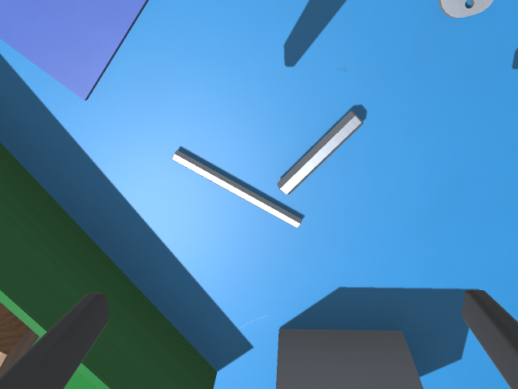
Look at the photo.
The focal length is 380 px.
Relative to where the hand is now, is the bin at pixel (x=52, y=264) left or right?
Left
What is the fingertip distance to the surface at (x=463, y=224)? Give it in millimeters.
153mm
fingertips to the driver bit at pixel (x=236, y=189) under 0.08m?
No
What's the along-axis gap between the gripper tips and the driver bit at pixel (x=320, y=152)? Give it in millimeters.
101mm
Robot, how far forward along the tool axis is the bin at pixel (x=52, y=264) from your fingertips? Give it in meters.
0.082m
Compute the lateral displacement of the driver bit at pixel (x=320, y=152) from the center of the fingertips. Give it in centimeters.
Right by 1.8cm
